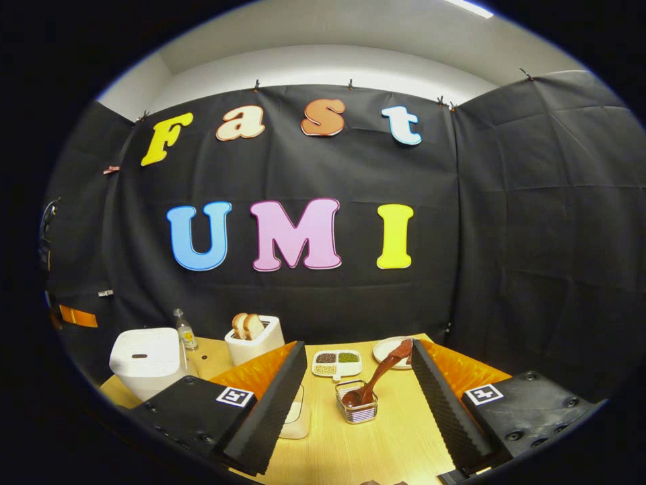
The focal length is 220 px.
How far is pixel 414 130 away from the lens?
0.947 meters

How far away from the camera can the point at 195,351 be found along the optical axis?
2.229 feet

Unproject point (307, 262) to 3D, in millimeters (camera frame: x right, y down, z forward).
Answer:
(-63, 91, 879)

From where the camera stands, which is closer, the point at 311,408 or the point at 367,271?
the point at 311,408

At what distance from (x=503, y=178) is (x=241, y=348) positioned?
1320mm

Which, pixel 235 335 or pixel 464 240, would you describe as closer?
pixel 235 335

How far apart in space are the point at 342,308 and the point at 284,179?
671 millimetres

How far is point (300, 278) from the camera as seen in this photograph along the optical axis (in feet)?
2.875

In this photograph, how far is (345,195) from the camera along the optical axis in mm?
898

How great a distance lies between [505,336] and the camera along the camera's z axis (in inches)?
24.08

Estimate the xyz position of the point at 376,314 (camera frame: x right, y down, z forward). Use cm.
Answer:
(23.0, 36.4, 89.1)

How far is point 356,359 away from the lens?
629 millimetres

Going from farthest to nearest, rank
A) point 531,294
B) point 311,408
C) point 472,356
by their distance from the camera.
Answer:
point 472,356
point 531,294
point 311,408

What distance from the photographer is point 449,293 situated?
92.3 centimetres

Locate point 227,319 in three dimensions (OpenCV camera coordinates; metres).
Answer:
(-0.448, 0.383, 0.853)

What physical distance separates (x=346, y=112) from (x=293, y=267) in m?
0.896

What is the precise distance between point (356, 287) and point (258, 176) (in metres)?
0.687

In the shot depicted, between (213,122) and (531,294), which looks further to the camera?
(213,122)

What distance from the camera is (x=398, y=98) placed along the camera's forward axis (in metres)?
0.954

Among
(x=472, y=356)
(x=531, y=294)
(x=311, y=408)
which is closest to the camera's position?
(x=311, y=408)

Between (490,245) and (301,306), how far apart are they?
921 mm

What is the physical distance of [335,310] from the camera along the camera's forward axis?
88.1 cm

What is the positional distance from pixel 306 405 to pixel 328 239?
2.264 feet
